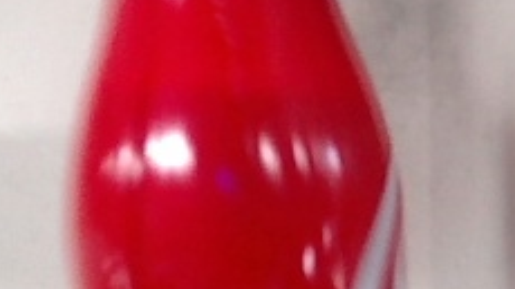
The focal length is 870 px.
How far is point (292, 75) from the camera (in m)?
0.120
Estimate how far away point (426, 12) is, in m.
0.184
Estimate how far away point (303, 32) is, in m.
0.121
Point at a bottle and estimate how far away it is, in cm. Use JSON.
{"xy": [233, 198], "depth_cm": 11.6}
